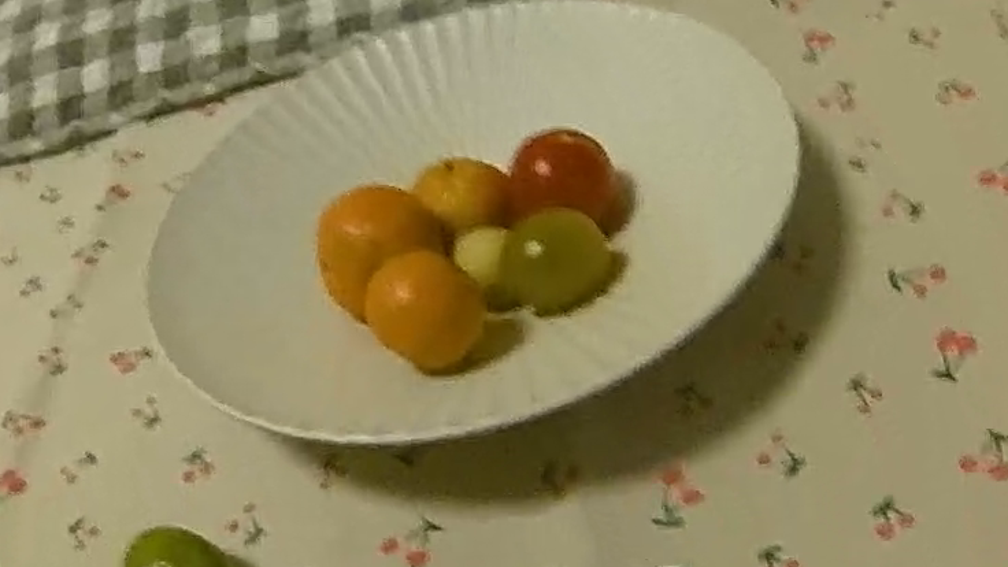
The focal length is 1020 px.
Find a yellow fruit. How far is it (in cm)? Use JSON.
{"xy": [422, 304], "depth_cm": 27.5}
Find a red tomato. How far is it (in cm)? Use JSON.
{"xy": [559, 167], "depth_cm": 31.0}
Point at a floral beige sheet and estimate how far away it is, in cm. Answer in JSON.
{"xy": [993, 410], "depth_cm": 23.5}
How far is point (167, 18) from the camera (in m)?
0.484
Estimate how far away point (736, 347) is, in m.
0.284
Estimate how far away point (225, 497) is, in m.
0.305
